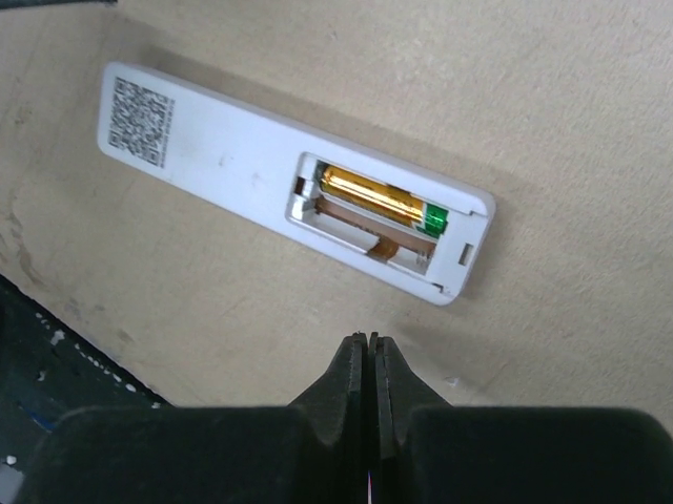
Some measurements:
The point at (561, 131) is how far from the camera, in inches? 5.1 in
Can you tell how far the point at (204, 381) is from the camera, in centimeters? 21.8 cm
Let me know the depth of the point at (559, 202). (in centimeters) 13.4 cm
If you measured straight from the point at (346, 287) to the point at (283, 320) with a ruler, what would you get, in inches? 1.3 in
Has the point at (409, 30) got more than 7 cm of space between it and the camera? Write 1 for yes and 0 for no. 1
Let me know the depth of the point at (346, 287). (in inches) 6.8 in
